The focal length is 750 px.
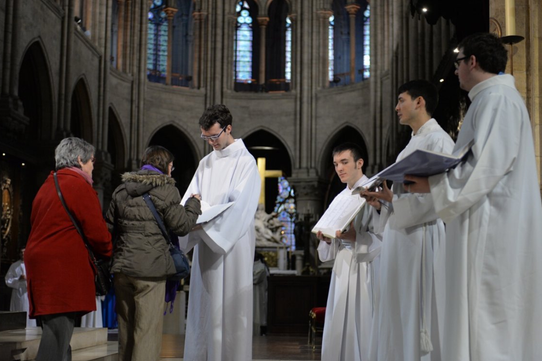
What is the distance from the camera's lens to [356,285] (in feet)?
17.7

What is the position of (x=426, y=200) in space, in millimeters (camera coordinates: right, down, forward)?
(724, 93, 3492)

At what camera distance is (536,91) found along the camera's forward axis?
5.86m

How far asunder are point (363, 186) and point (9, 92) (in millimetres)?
13200

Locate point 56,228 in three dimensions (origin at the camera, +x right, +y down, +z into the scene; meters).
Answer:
(-1.23, 0.27, 4.31)

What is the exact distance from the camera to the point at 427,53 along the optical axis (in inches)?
607

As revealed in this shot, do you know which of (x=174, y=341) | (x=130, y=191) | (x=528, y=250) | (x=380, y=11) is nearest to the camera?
(x=528, y=250)

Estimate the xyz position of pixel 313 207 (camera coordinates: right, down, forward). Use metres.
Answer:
(1.39, 0.89, 24.56)

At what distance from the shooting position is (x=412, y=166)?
3248mm

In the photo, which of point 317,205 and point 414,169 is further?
point 317,205

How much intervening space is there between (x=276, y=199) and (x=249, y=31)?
615 centimetres

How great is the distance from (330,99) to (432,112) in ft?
68.8

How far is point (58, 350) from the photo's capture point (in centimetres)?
425

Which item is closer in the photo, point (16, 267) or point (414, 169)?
point (414, 169)

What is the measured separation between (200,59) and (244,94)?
1904 millimetres

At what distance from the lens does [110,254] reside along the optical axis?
4.42m

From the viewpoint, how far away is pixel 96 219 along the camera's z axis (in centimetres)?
434

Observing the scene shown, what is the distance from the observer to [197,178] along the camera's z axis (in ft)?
17.3

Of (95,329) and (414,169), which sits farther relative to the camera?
(95,329)

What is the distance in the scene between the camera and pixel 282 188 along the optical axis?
26468mm

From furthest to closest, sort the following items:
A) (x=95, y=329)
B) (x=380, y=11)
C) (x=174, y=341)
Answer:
(x=380, y=11) → (x=174, y=341) → (x=95, y=329)

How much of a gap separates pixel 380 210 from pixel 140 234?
4.66ft

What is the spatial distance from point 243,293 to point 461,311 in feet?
6.67
